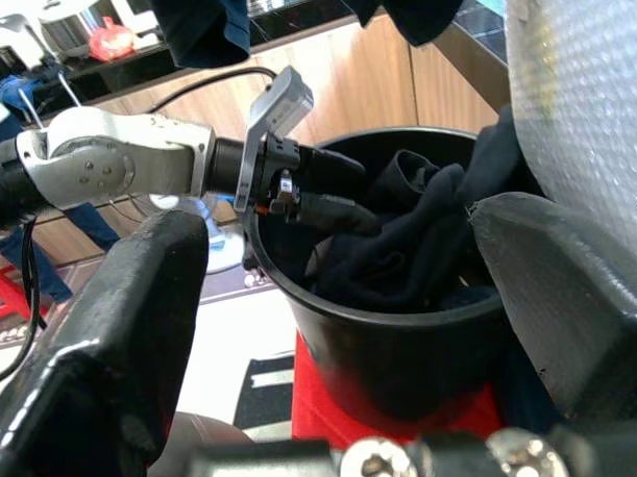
pixel (63, 192) observed depth: 275 millimetres.
range to pixel (417, 295): 439 millimetres.
farther from lens, pixel (541, 135) or pixel (315, 274): Pixel (315, 274).
pixel (518, 170) depth beyond pixel (566, 405): 328 millimetres.
